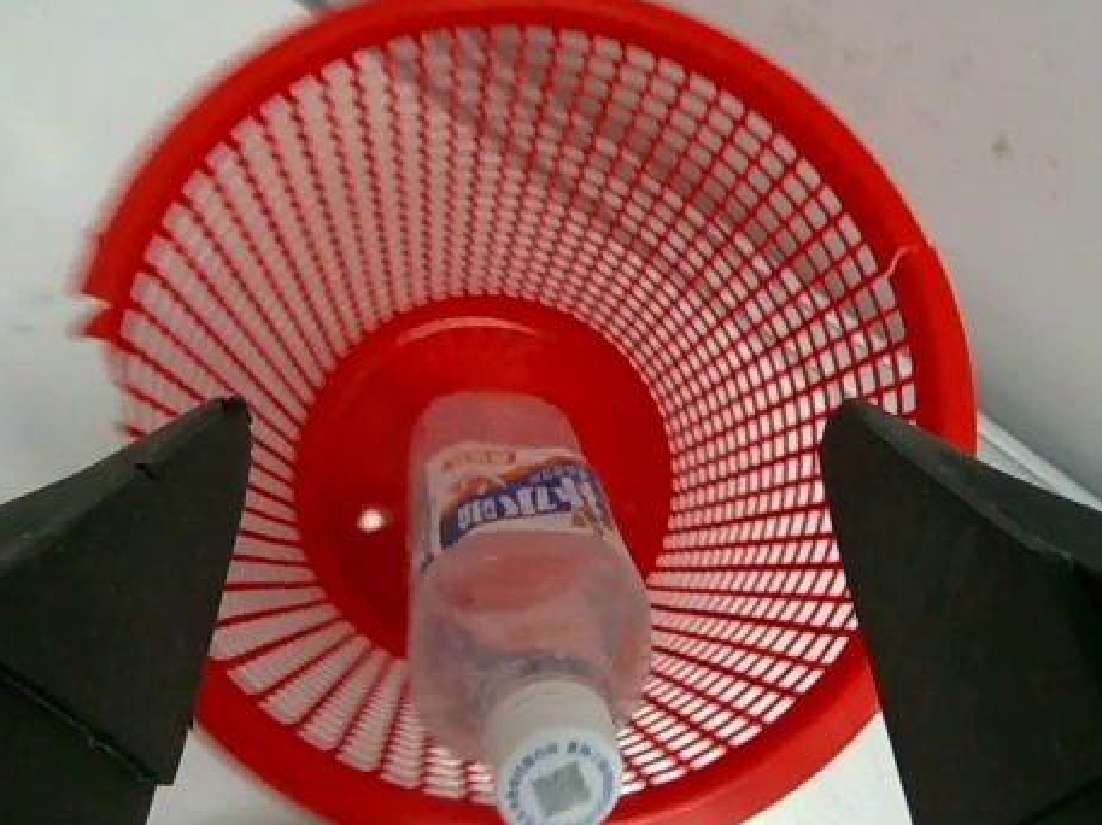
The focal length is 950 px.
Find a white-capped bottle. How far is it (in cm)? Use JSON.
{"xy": [526, 645], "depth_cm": 23.9}
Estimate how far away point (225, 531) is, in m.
0.136
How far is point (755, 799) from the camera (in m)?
0.233
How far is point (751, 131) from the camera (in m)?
0.325
